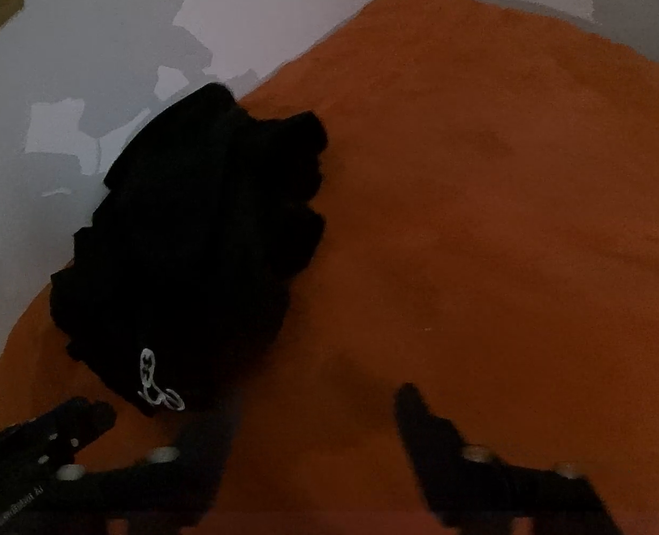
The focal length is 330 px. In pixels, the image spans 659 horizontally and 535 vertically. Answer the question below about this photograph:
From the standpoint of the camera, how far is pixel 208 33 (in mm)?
344

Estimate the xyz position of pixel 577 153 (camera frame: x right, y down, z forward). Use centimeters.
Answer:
(21.3, -10.4, 21.2)

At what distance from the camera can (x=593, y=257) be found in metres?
0.164

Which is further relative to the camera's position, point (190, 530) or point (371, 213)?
point (371, 213)

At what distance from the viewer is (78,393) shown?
0.221 meters

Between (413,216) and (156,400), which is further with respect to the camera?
(413,216)

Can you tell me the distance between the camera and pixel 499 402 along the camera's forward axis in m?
0.141

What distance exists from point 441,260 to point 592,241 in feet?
0.370

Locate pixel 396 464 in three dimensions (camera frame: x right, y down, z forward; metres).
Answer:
(0.034, 0.095, 0.139)

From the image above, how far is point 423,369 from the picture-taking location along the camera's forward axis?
6.39 inches

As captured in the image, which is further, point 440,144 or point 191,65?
point 191,65

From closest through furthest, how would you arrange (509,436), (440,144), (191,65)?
(509,436) → (440,144) → (191,65)

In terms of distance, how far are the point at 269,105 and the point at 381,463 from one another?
396 millimetres

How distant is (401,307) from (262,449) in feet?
0.371

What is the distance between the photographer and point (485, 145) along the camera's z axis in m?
0.241

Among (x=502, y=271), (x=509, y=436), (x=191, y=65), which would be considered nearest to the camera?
(x=509, y=436)

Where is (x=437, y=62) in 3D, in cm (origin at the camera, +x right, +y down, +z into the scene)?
(13.5, -26.2, 34.2)

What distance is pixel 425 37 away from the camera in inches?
15.54

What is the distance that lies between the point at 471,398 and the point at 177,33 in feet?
1.610

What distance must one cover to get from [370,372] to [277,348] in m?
0.059

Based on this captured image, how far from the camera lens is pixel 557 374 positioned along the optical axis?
138 mm

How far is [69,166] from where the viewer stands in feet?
1.014

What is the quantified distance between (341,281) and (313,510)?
136mm
